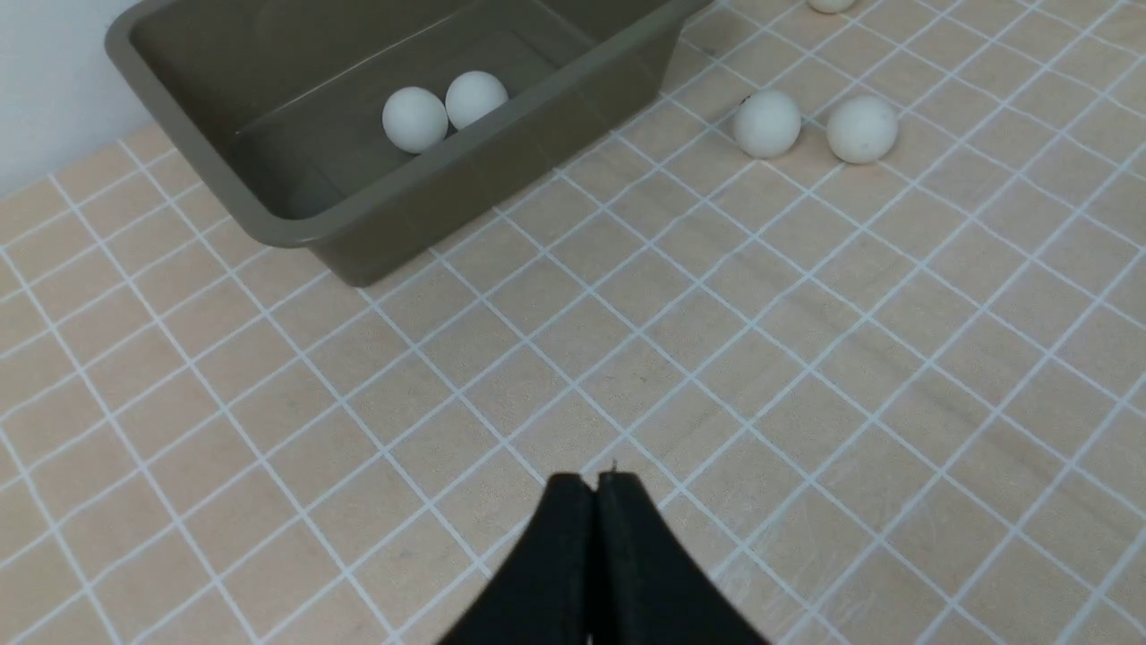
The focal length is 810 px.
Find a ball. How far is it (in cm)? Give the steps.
Location: (765, 122)
Edges: (767, 90), (767, 158)
Apparent size = 158 - 90 = 68 px
Actual size ~ 3.9 cm
Depth = focal length * actual size / apparent size = 810 * 3.9 / 68 = 46.5 cm
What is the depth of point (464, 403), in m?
0.42
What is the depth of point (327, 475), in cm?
40.5
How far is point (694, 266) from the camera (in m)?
0.46
